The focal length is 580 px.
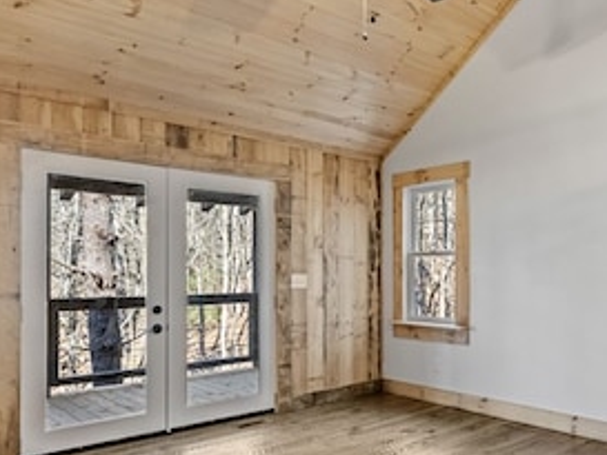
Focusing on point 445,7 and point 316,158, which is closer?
point 445,7

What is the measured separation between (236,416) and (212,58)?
2.86m

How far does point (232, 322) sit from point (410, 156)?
2355 mm

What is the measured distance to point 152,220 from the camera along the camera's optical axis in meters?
4.73

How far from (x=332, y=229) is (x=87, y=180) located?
221 cm

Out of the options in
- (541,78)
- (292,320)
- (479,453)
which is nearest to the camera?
(479,453)

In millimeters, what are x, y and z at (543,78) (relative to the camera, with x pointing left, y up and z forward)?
(-1927, 1175, 4455)

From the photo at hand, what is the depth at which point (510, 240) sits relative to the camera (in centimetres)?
470

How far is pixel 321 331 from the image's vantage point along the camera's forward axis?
561cm

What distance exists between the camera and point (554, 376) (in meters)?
4.25

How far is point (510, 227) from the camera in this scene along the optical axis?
4706 millimetres

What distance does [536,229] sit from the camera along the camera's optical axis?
4474 millimetres

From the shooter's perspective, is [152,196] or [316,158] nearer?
[152,196]

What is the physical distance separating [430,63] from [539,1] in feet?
3.24

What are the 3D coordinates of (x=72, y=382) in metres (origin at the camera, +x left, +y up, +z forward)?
(1.57, -1.12, 4.39)

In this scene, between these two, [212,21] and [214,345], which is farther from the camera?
[214,345]

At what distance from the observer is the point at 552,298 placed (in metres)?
4.31

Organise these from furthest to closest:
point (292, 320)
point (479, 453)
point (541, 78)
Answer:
point (292, 320) → point (541, 78) → point (479, 453)

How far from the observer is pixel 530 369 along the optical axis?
4450 millimetres

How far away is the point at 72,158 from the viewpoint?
14.8ft

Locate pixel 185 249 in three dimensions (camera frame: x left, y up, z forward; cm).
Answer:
(87, -20, 487)

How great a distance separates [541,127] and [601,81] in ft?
1.91

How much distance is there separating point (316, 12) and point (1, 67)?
2.00 meters
